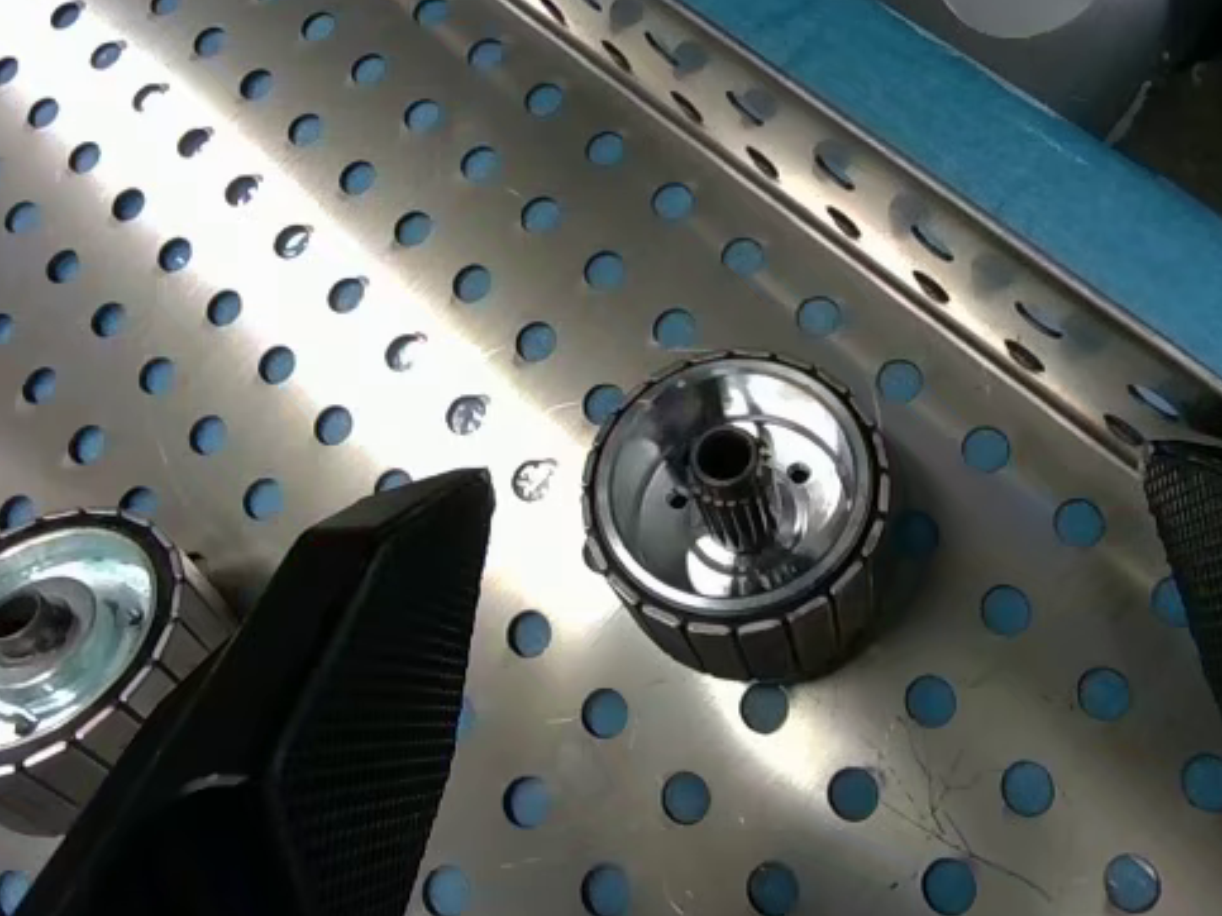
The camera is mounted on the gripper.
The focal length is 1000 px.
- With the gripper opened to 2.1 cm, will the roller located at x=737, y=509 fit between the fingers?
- no
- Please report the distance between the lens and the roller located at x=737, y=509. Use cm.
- 11.6 cm
